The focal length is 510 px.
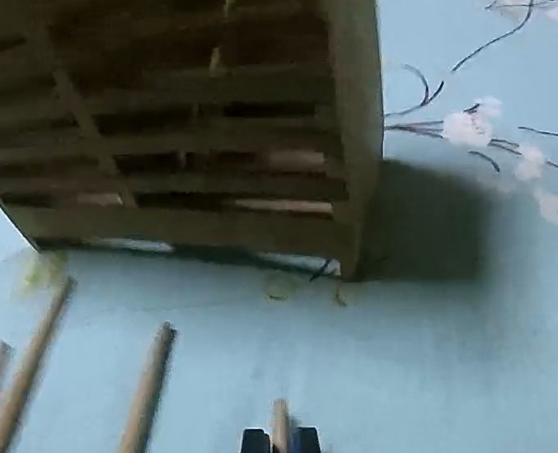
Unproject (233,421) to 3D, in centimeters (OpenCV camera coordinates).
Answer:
(-1.3, 5.4, 13.4)

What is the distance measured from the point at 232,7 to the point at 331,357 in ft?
0.32

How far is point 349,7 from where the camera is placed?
115 millimetres

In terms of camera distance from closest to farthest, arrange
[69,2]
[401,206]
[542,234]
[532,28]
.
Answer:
[69,2]
[542,234]
[401,206]
[532,28]

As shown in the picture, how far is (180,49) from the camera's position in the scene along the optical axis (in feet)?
0.38

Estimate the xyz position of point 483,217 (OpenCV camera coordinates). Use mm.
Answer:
(71, -5, 168)

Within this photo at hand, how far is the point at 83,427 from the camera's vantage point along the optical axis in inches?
5.54

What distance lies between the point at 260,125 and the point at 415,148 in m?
0.09

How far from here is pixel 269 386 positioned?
140 mm

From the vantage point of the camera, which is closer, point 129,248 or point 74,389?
point 74,389

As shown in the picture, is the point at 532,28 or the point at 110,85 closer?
the point at 110,85

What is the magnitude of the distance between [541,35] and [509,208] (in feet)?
0.50

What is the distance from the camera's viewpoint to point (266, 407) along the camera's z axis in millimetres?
136

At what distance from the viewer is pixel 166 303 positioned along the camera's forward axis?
16.8 cm

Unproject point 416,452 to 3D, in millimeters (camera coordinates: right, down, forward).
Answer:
(36, 57, 118)

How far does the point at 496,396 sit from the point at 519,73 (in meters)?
0.17

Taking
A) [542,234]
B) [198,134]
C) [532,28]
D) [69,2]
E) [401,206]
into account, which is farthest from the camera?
[532,28]

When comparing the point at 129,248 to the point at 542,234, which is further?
the point at 129,248

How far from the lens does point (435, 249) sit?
0.16m

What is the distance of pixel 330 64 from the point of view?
10.9 cm

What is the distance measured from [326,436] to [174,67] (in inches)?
4.04

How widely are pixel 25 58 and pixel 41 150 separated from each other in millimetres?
38

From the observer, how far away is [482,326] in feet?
0.46
